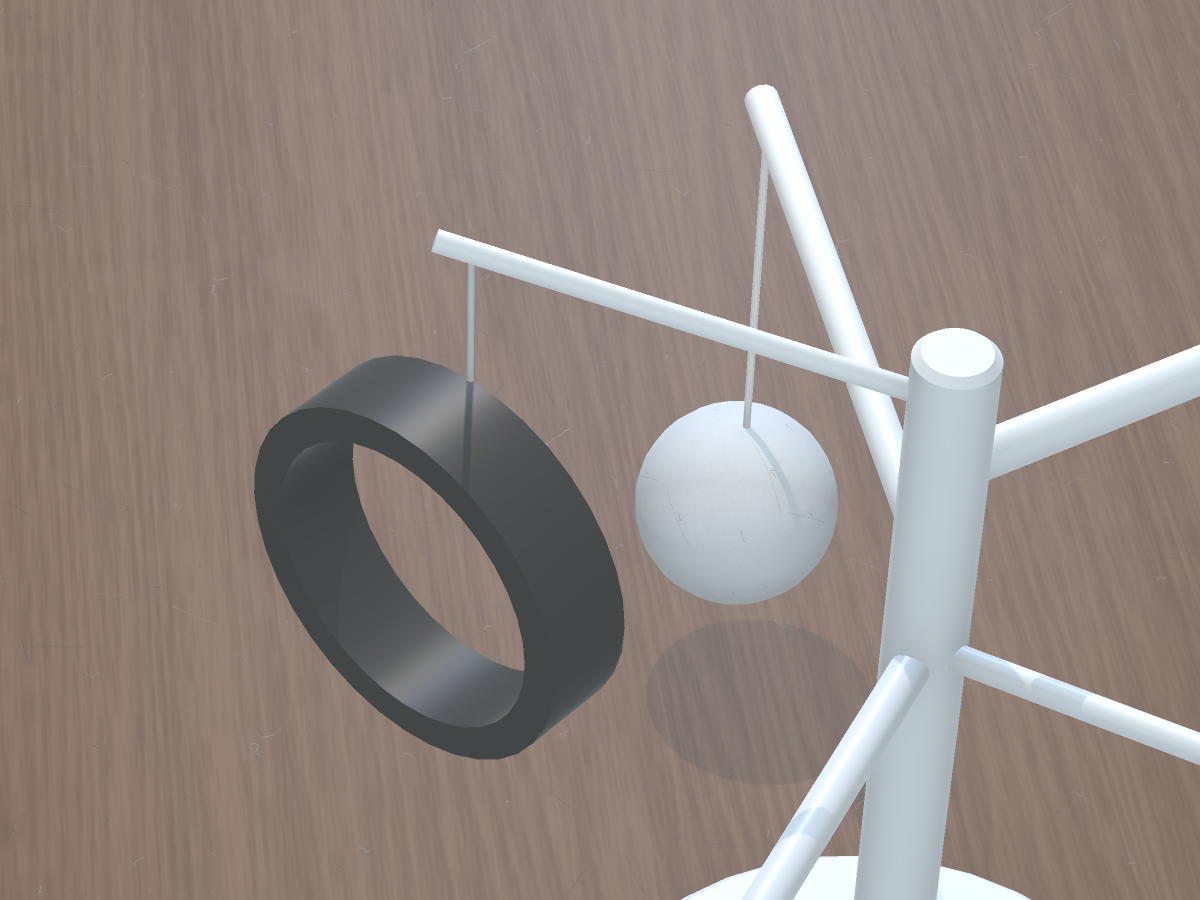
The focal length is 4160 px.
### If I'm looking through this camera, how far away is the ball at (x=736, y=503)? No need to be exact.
1.1m.

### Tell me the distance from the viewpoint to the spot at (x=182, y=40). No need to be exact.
1.4m.

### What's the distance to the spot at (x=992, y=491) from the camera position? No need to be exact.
1.3m.

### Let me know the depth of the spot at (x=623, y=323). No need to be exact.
1.3m.

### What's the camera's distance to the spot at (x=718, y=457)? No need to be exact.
1.1m.

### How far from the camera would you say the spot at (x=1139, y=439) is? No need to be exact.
1.3m.

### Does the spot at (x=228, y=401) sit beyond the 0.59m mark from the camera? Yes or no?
Yes.

